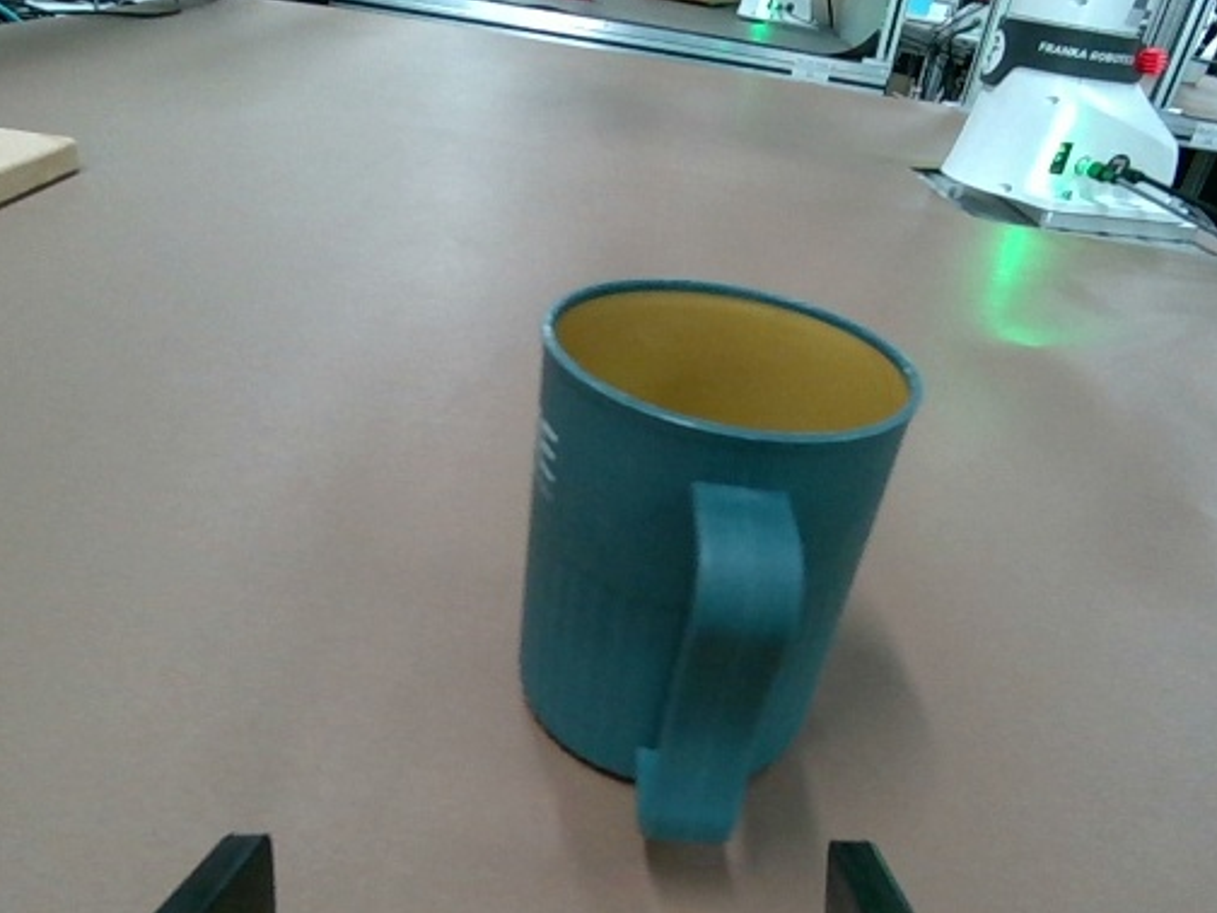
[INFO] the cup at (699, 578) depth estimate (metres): 0.153
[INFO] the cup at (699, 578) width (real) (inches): 2.7
